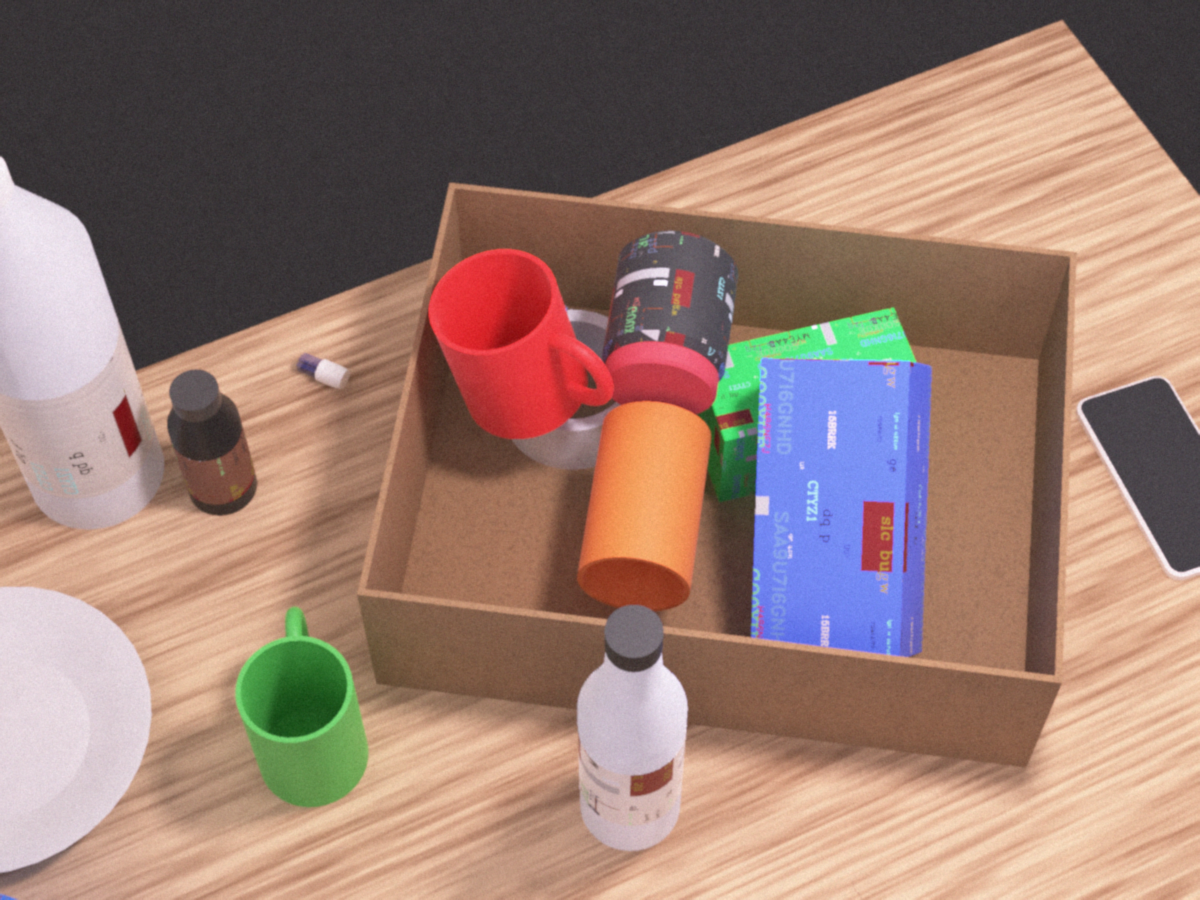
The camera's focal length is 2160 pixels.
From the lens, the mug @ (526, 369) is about 1.3 metres away.
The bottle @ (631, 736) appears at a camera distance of 1.1 metres.
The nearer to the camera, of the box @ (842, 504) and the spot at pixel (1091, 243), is the box @ (842, 504).
